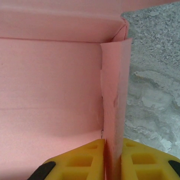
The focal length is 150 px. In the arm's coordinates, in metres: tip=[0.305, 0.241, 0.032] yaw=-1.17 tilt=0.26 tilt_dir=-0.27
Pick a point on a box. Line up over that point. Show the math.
Box: pixel (46, 82)
Where the gripper would land: (112, 145)
Gap right in the image ≈ -0.038 m
Gap up in the image ≈ 0.040 m
Image right, in the arm's axes = (cos(yaw), sin(yaw)) = (cos(-1.17), sin(-1.17)) = (0.390, -0.921)
Image up, in the arm's axes = (-sin(yaw), cos(yaw)) = (0.921, 0.390)
Move = gap right · image right + gap up · image up = -0.038 · (0.390, -0.921) + 0.040 · (0.921, 0.390) = (0.022, 0.051) m
Target = tip + move = (0.305, 0.241) + (0.022, 0.051) = (0.327, 0.292) m
Length of the move = √(0.022² + 0.051²) = 0.056 m
Lined up before the move (within 0.02 m)? 0.056 ≥ 0.02, so no
